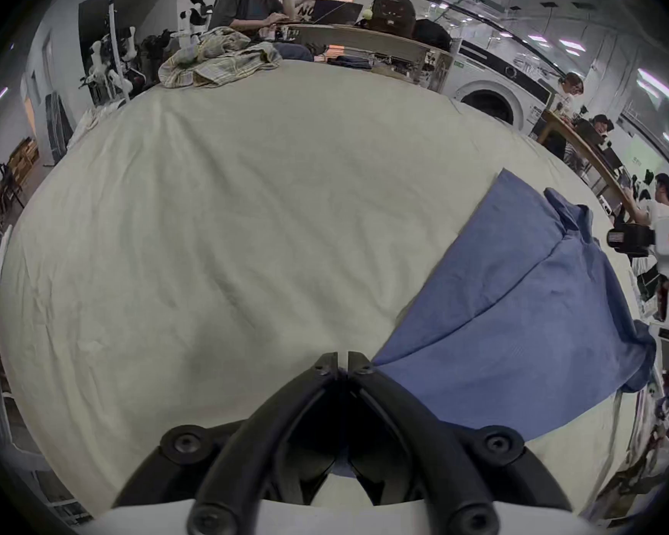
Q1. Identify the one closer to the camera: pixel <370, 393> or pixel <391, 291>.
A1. Pixel <370, 393> is in front.

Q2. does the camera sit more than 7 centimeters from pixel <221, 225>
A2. Yes

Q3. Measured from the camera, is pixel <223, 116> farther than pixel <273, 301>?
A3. Yes

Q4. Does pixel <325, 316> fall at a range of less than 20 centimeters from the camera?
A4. Yes

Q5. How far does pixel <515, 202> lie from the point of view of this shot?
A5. Depth: 21.4 centimeters.

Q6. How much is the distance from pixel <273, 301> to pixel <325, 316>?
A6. The distance is about 3.3 centimeters.

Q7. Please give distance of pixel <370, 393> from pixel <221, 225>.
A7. About 15.1 centimeters apart.

